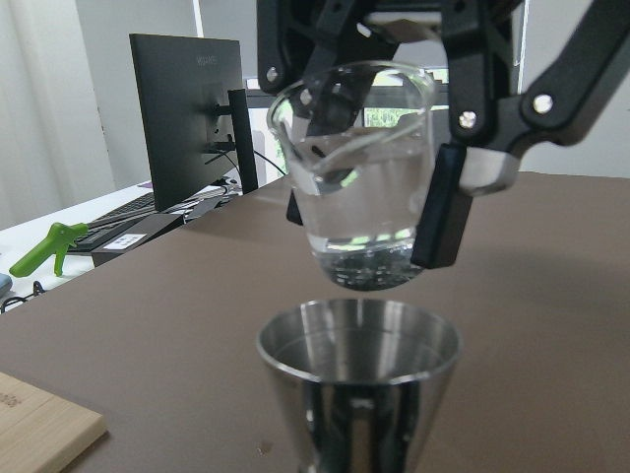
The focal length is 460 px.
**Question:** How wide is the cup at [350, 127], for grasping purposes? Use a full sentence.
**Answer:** A grasp on the cup at [350, 127] requires a jaw opening of about 4.6 centimetres.

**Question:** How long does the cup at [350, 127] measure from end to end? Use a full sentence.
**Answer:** The estimate for the length of the cup at [350, 127] is 7.4 centimetres.

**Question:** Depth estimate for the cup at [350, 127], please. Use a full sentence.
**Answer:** In this image, the depth of the cup at [350, 127] is roughly 14.4 centimetres.

